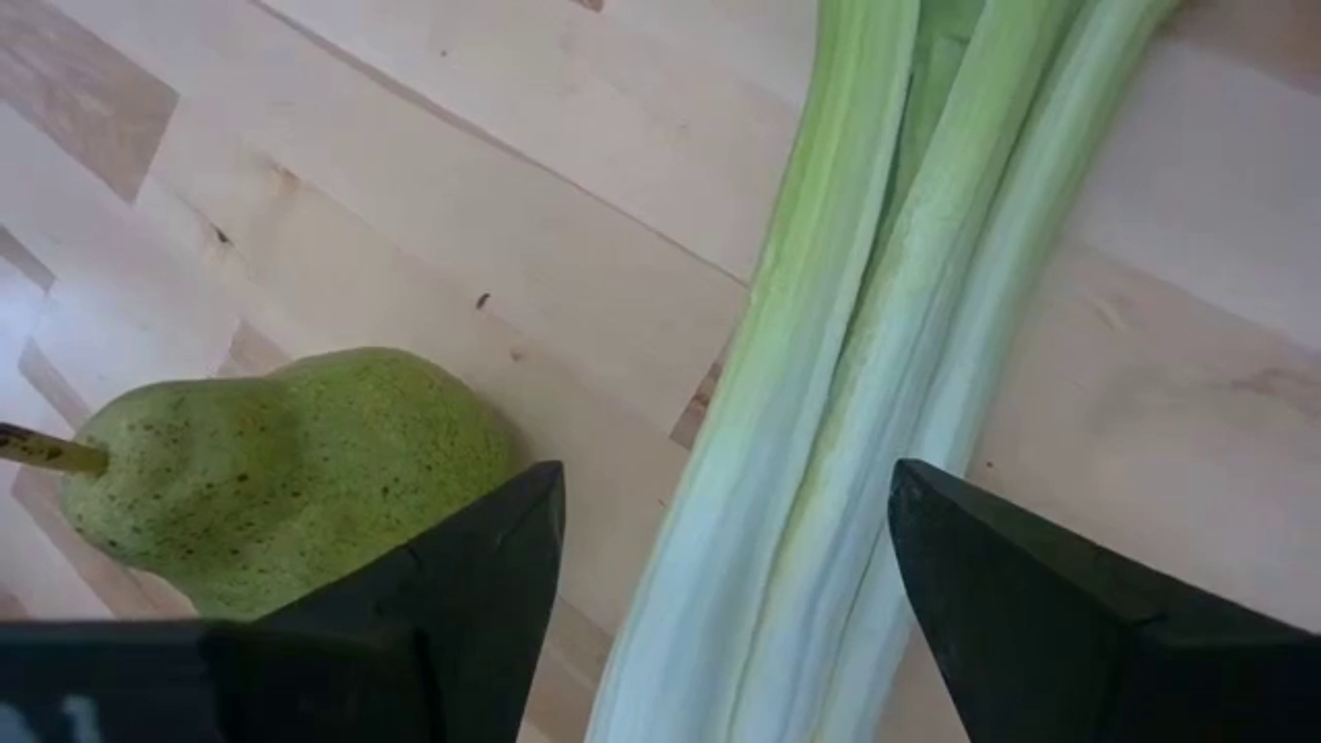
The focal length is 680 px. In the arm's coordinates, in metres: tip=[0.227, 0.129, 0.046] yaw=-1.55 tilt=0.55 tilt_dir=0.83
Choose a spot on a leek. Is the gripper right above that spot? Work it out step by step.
Leek: pixel (867, 393)
Spot straight below the gripper: (764, 470)
Offset right in the image ≈ 0.018 m
Offset up in the image ≈ 0.015 m
Image right, in the arm's axes = (cos(yaw), sin(yaw)) = (cos(-1.55), sin(-1.55)) = (0.021, -1.000)
Image up, in the arm's axes = (-sin(yaw), cos(yaw)) = (1.000, 0.021)
Move = offset right · image right + offset up · image up = 0.018 · (0.021, -1.000) + 0.015 · (1.000, 0.021) = (0.015, -0.018) m
New position = tip + move = (0.227, 0.129) + (0.015, -0.018) = (0.242, 0.111) m
Length of the move = √(0.015² + (-0.018)²) = 0.023 m
Lined up (within 0.02 m)? 0.023 ≥ 0.02, so no
